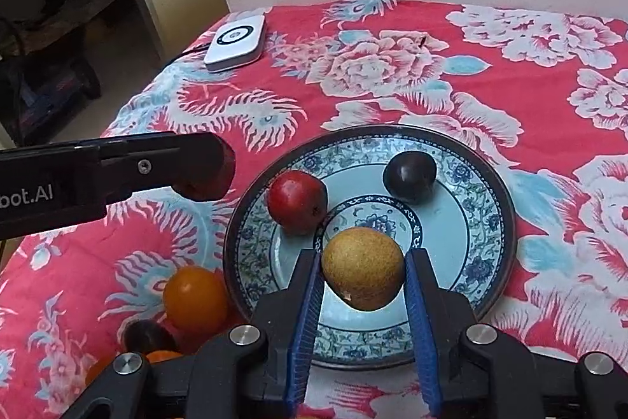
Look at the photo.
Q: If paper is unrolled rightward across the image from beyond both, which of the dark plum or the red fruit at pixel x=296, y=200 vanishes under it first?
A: The red fruit.
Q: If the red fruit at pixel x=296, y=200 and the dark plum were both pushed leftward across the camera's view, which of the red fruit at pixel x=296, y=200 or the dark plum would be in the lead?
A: The red fruit.
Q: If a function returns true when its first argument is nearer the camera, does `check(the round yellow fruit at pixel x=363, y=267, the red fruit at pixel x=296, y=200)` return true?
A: Yes.
